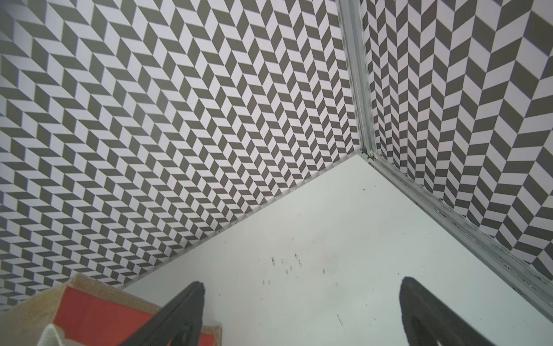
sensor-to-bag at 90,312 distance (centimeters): 19.5
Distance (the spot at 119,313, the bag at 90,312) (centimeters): 2.7
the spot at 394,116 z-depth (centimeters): 39.8
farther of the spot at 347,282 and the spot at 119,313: spot at 347,282
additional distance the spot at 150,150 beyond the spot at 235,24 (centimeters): 6.0
